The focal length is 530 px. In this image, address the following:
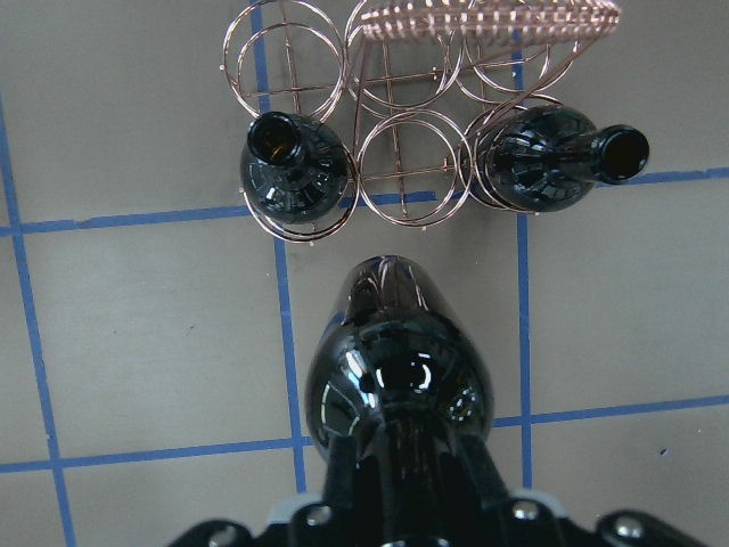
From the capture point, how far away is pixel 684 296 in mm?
538

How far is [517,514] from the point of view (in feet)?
0.362

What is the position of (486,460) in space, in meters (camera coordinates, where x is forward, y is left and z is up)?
(0.140, -0.031, -0.051)

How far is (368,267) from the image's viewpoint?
0.333 metres

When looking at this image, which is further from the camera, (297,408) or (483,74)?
(297,408)

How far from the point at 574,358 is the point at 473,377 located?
394 mm

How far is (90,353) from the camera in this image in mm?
516

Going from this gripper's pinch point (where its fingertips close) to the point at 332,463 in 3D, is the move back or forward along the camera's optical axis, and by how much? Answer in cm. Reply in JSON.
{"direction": "back", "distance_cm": 1.9}

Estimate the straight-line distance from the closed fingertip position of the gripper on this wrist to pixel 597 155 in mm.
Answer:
187

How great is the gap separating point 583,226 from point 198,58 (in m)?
0.399

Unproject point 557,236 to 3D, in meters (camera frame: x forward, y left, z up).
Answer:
(0.521, -0.184, 0.033)

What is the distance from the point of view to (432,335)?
195 mm

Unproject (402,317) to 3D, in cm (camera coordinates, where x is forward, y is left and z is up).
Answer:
(20.4, -1.2, -1.8)

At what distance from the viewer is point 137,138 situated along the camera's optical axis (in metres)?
0.487

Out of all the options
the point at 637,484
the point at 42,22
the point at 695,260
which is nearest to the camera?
the point at 42,22

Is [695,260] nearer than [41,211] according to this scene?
No

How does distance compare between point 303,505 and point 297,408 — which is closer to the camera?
point 303,505

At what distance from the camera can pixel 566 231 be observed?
521 mm

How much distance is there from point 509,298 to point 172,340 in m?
0.337

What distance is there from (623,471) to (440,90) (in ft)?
1.451

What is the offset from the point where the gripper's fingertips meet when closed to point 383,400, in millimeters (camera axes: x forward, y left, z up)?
(16, 7, 16)

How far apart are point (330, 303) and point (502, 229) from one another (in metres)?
0.184

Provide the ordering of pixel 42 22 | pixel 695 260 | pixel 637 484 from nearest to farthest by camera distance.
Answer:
pixel 42 22 < pixel 695 260 < pixel 637 484

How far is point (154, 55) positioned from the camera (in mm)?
476

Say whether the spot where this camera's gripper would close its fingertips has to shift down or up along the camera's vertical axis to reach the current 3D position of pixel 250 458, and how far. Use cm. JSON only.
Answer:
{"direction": "down", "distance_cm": 13.4}

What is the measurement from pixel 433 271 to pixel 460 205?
0.070 m

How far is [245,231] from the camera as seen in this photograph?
0.505 meters
